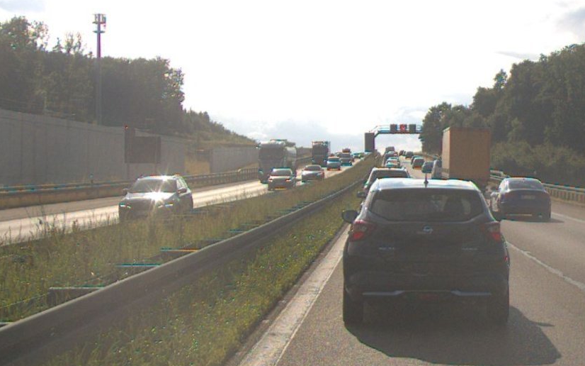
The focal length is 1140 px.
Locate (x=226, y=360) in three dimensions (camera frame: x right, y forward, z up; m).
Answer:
(-0.53, 9.59, -1.39)

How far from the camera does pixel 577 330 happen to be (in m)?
11.2

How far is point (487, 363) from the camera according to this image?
937 centimetres

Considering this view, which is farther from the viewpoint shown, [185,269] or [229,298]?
[229,298]

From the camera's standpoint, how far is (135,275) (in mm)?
9662

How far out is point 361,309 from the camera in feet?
38.1

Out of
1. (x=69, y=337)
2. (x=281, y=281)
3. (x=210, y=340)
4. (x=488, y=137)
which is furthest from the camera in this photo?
(x=488, y=137)

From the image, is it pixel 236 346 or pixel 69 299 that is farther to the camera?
pixel 236 346

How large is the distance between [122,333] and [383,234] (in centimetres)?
349

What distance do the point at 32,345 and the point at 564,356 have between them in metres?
4.90

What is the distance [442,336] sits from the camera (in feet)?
35.8

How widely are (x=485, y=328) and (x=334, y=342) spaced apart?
5.63 feet

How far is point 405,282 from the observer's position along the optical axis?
11.3 meters

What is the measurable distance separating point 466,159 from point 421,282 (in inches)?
2345

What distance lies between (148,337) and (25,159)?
74.1 metres

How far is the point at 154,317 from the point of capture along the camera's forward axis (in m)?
9.67

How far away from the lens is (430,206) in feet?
37.2

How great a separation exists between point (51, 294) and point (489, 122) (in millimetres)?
62768

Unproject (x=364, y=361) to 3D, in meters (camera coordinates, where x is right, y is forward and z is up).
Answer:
(0.60, 9.57, -1.42)

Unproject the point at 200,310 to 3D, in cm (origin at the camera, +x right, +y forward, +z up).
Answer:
(-83, 1070, -111)

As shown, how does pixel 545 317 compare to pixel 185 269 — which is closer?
pixel 185 269

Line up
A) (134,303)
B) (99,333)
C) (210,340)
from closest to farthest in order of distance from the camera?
(99,333) < (134,303) < (210,340)

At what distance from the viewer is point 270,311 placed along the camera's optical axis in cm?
1303
